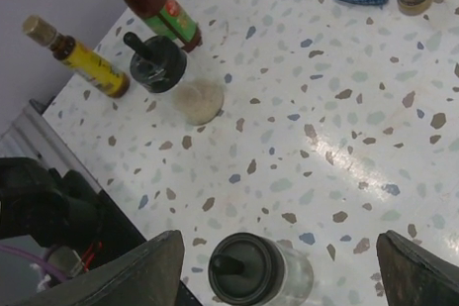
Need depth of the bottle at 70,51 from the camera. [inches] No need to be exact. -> 20 inches from the camera.
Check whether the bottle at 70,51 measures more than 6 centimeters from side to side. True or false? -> false
